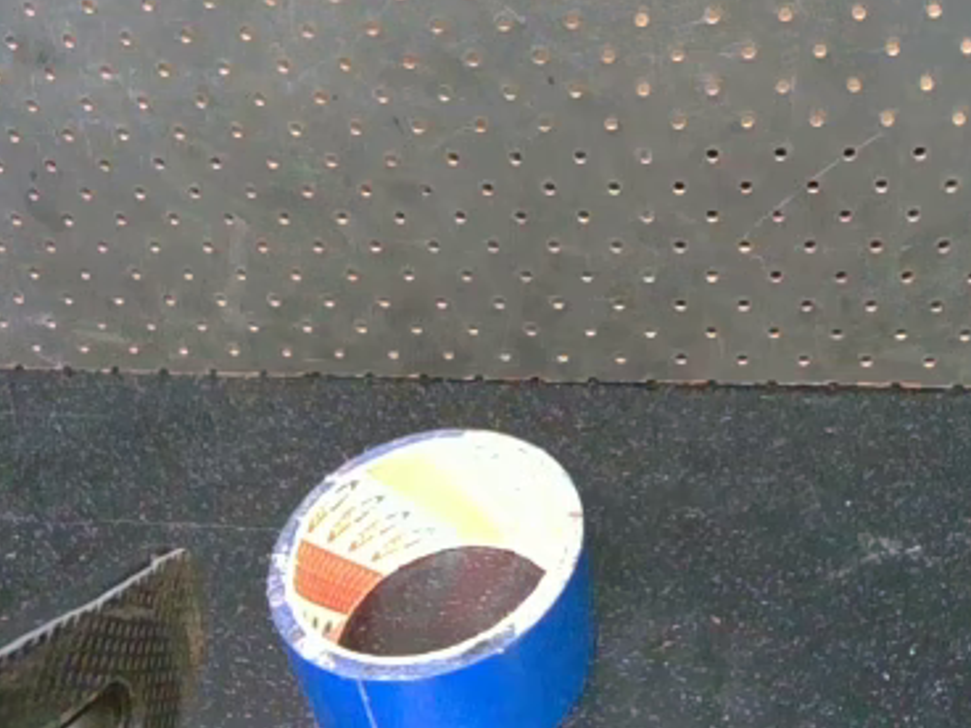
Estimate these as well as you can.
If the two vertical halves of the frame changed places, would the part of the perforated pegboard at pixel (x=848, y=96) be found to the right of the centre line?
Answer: No.
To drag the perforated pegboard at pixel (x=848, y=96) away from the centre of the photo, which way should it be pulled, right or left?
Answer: Right.
